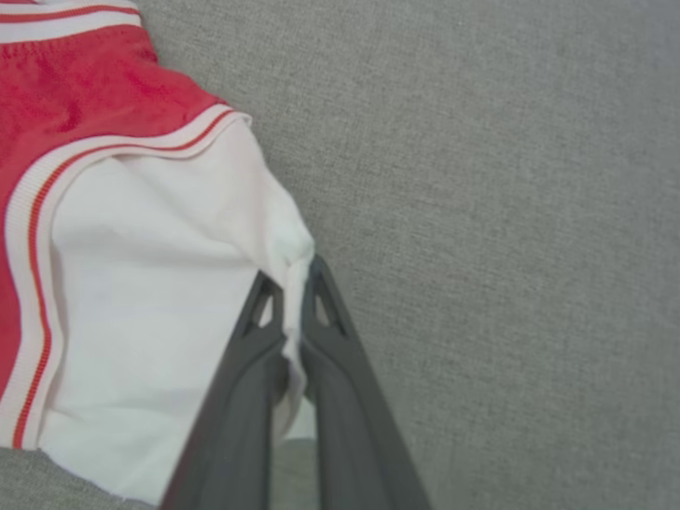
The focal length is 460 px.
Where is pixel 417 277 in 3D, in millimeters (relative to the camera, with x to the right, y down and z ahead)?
(31, 9, 190)

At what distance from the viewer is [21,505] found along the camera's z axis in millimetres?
147

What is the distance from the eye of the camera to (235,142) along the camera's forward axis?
0.147 meters

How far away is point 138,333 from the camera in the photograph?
141 mm

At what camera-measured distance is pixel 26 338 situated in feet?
0.464

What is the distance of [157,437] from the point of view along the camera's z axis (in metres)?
0.139

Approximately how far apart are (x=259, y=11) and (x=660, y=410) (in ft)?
0.811

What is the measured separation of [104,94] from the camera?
16.6 centimetres

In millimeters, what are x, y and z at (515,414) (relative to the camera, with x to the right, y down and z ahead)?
(68, 62, 187)

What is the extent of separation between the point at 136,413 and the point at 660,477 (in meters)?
0.205

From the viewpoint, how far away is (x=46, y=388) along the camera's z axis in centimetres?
14.3

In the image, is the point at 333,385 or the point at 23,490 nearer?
the point at 333,385

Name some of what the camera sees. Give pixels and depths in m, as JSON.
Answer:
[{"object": "white sleeve", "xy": [143, 301], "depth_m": 0.141}]

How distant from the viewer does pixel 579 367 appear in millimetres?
197

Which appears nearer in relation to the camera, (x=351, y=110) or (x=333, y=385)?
(x=333, y=385)

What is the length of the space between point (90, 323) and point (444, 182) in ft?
0.496

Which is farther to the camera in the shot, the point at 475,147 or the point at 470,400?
the point at 475,147

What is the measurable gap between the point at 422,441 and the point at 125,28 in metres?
0.203
